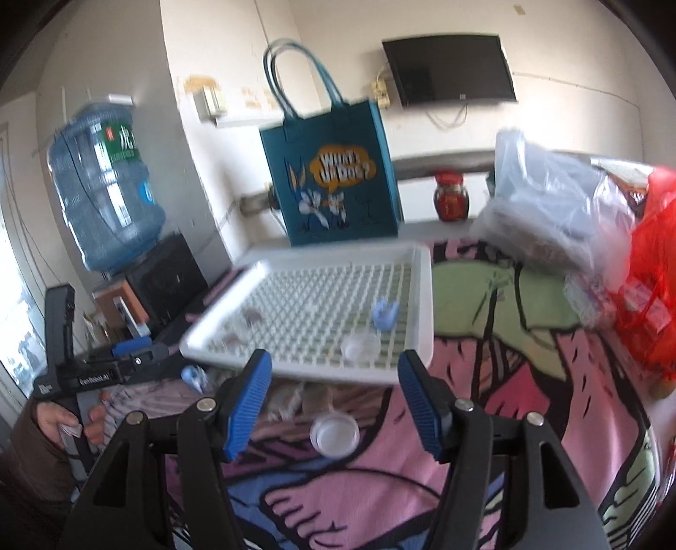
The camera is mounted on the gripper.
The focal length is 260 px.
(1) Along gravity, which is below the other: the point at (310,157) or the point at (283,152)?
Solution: The point at (310,157)
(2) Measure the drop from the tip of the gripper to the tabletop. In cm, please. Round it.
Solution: 11 cm
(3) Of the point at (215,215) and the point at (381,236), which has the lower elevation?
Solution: The point at (381,236)
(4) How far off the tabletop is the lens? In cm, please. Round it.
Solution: 20 cm
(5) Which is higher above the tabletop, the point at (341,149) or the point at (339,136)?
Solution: The point at (339,136)
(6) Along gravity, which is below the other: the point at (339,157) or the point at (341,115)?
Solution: The point at (339,157)
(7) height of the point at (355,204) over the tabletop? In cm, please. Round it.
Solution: 7 cm
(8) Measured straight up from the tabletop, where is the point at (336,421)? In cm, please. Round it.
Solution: 0 cm
